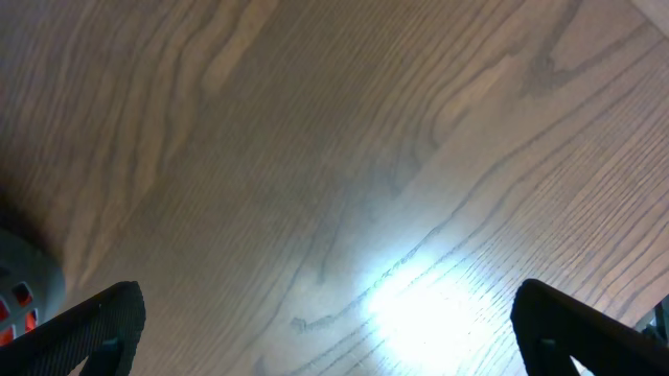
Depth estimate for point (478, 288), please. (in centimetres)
That's 32.4 cm.
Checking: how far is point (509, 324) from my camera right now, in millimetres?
Estimated at 331 mm.
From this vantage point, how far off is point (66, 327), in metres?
It's about 0.063 m away.
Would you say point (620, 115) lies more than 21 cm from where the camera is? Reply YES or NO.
YES
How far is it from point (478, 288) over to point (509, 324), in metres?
Looks like 0.052 m.
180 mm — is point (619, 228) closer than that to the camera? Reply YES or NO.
NO
